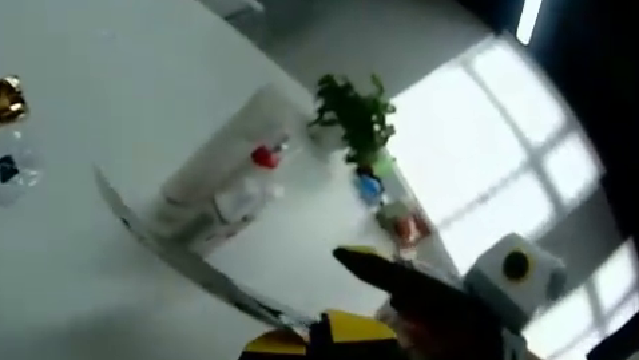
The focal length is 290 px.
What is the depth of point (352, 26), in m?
2.694
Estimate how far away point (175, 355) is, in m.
0.199
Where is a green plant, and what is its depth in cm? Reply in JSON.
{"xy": [361, 114], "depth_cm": 97.9}
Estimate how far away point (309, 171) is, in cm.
81.7
